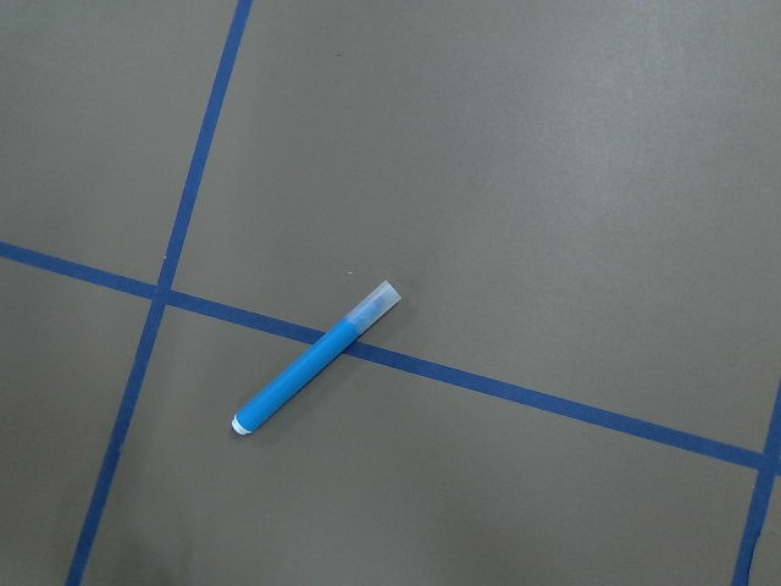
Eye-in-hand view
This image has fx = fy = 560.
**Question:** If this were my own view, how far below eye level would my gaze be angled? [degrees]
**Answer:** 83

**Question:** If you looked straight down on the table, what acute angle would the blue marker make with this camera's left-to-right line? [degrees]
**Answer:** 42

